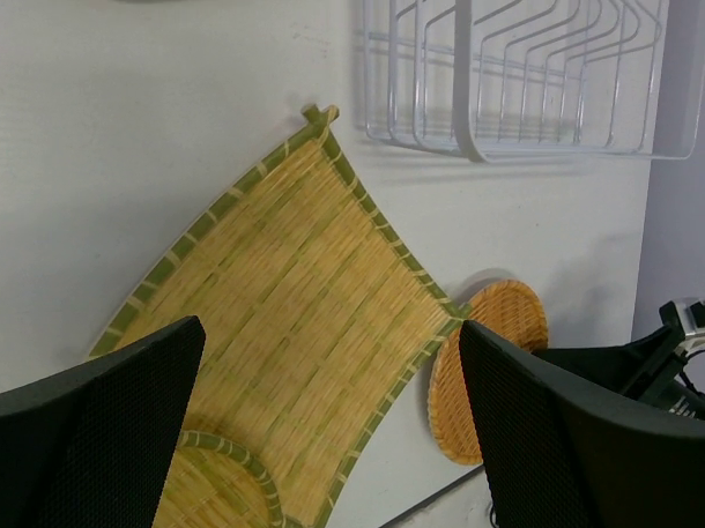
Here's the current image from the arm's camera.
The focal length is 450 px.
Input: Distance from camera: which is greater, the spot at pixel (571,451) or the rack near (533,72)? Return JSON.
Output: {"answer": "rack near (533,72)"}
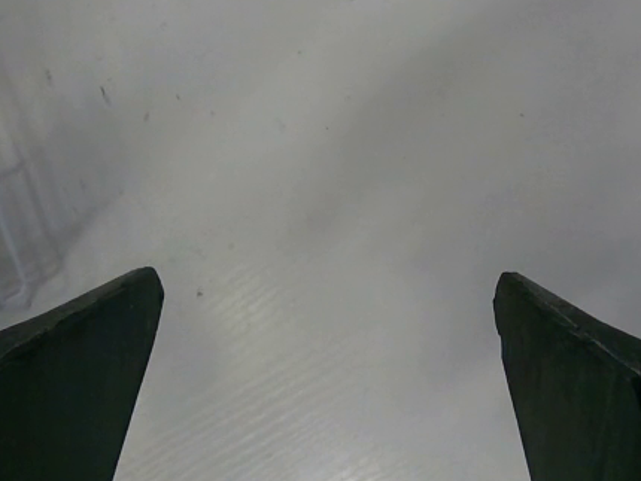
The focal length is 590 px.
Input: Distance from camera: which is greater, the spot at pixel (455,423) or the spot at pixel (114,340)? Return JSON.
Output: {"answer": "spot at pixel (455,423)"}
